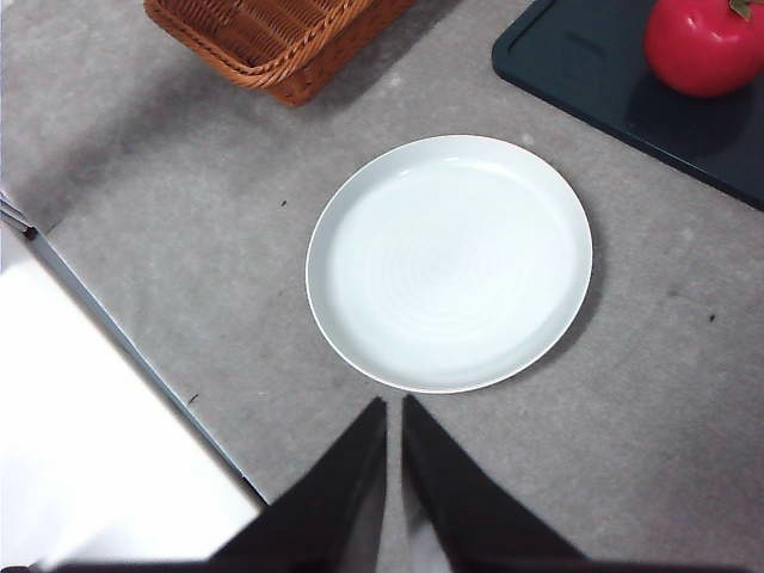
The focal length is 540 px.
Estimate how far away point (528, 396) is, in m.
0.32
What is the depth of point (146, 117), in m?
0.49
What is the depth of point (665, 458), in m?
0.29
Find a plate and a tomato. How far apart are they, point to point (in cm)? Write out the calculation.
Plate: pixel (449, 263), depth: about 36.1 cm
Tomato: pixel (704, 44), depth: about 32.1 cm
Difference across the image: about 19.5 cm
Depth difference = 36.1 - 32.1 = 4.0 cm
Distance = sqrt(difference across the image^2 + depth difference^2) = sqrt(19.5^2 + 4.0^2) = 19.9 cm
